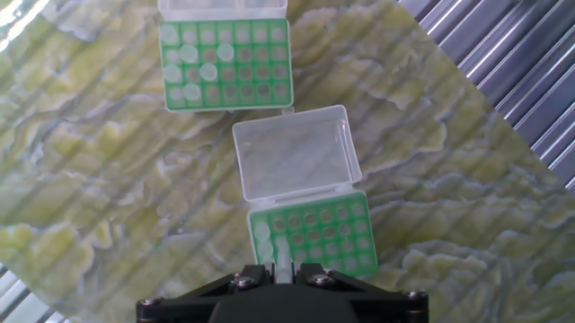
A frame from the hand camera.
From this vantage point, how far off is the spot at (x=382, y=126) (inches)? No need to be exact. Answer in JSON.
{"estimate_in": 22}
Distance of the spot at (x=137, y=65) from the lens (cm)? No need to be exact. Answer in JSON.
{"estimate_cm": 51}
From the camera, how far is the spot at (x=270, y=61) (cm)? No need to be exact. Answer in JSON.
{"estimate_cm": 40}
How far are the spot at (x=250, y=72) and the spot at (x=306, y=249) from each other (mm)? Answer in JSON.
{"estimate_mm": 188}
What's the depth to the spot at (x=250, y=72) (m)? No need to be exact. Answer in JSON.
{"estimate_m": 0.39}
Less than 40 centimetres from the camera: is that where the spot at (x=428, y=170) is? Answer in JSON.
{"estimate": false}
